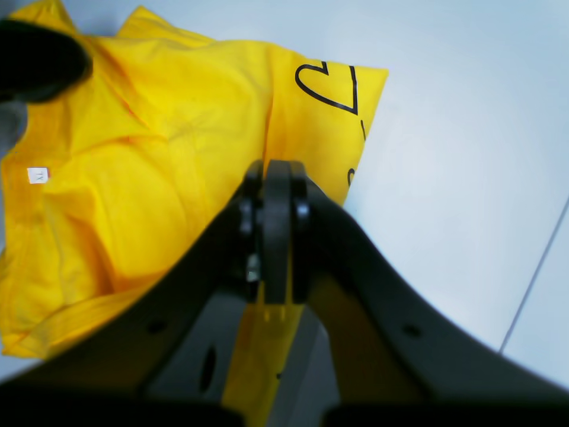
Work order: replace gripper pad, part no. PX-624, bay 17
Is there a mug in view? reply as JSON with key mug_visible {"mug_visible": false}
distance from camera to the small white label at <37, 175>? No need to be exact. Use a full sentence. Seen from the camera, the small white label at <37, 175> lies at a depth of 21 cm.
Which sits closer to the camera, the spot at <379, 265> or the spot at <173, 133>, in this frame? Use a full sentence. In this photo, of the spot at <379, 265> and the spot at <173, 133>, the one closer to the camera is the spot at <379, 265>.
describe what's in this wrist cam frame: A crumpled yellow cloth with some black line markings lies on a pale, smooth surface. Dark, out-of-focus gripper parts cover the bottom centre, and another dark shape pokes in at the upper left.
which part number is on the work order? The part number is PX-624.
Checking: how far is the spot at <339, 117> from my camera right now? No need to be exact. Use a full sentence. The spot at <339, 117> is at a depth of 20 cm.
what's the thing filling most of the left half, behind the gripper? a crumpled yellow cloth
